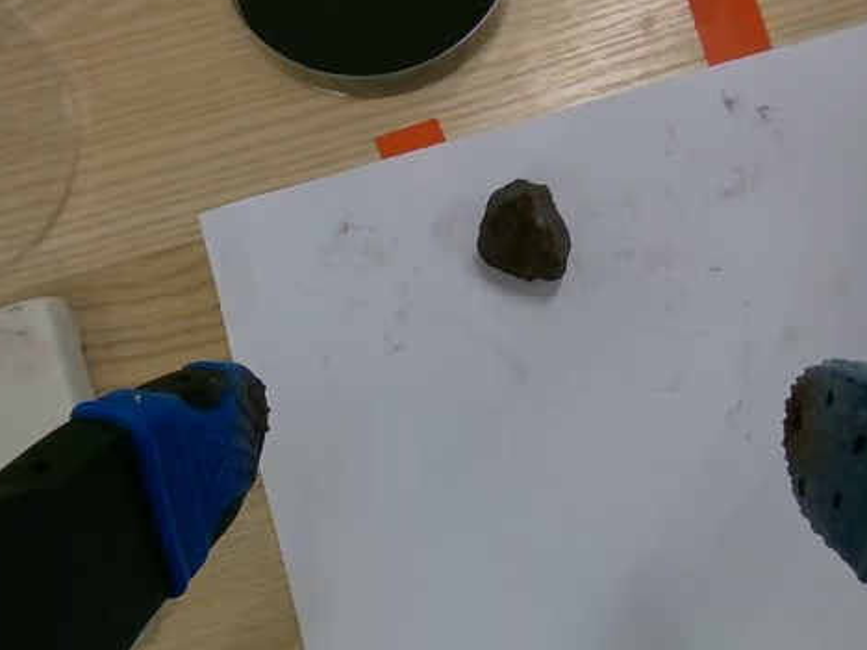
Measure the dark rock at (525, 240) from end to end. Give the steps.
Actual span ≈ 2.5 cm
Edges: (516, 276), (539, 186)
Span in pixels = √((539 - 516)² + (276 - 186)²) = 93 px
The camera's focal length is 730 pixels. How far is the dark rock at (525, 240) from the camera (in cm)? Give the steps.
Distance = focal length × actual span / span in pixels = 730 × 2.5 / 93 = 19.6 cm
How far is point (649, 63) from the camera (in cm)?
21.7
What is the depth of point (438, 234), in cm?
21.6
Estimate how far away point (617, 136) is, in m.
0.22
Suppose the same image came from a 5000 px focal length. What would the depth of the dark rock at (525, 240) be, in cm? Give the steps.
Distance = focal length × actual span / span in pixels = 5000 × 2.5 / 93 = 134.4 cm
